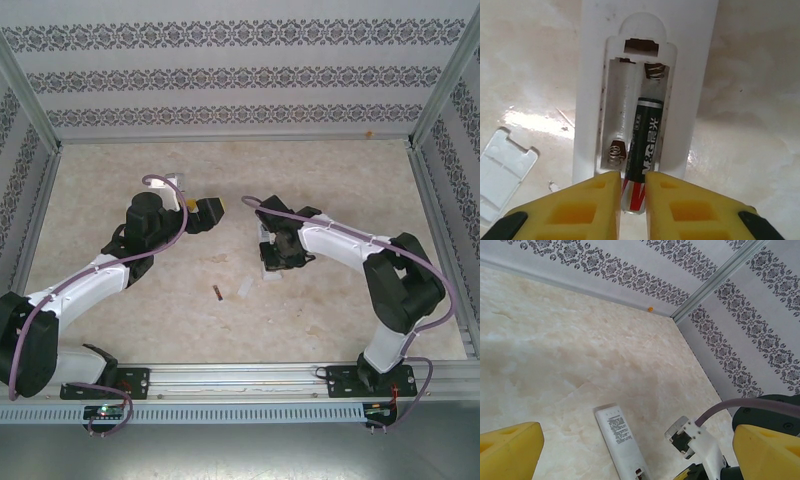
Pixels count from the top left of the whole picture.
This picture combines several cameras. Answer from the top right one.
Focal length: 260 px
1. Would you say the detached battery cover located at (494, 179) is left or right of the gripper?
left
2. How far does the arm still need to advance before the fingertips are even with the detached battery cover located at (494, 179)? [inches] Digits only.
1.4
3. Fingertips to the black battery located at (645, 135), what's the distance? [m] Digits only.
0.018
